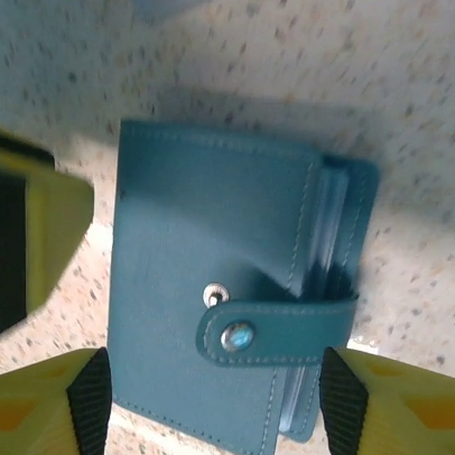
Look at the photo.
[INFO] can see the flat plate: No
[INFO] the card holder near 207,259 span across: 8.4 cm
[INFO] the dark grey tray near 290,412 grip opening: No dark grey tray visible
